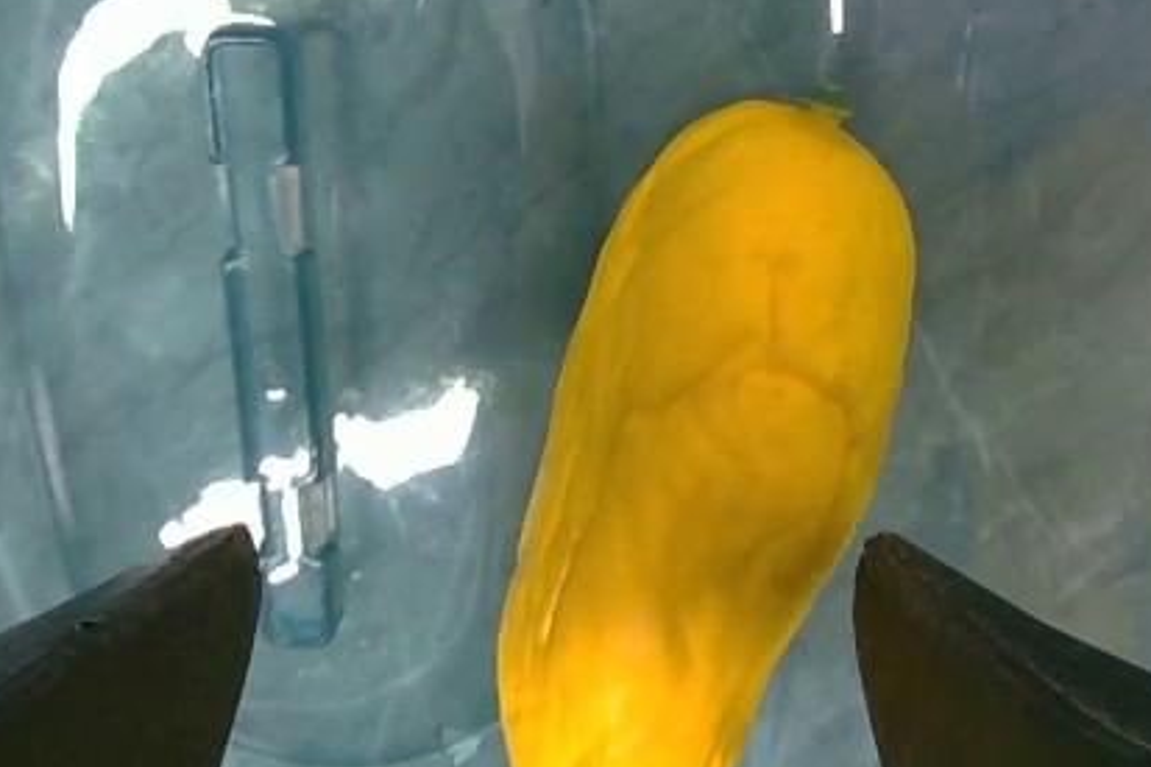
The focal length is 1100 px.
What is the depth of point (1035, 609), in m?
0.204
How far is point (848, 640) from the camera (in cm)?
20.7
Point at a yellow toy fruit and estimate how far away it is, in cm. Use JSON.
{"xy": [737, 361], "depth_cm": 13.8}
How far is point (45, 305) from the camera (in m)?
0.185
